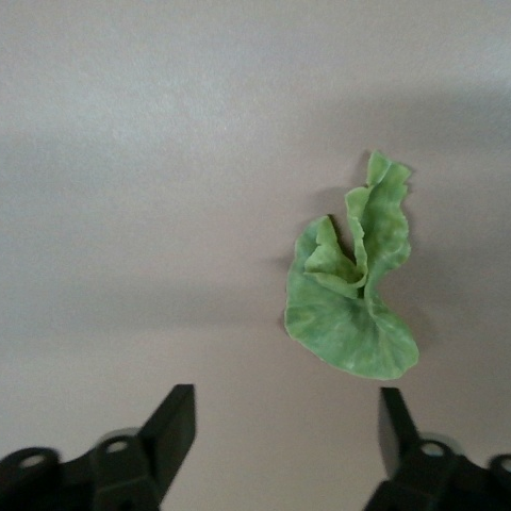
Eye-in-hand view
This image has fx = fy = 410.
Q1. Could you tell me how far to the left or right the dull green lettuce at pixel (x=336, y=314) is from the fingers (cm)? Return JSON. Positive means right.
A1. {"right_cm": 2.6}

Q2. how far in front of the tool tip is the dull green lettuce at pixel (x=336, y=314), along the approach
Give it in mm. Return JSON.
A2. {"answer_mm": 111}

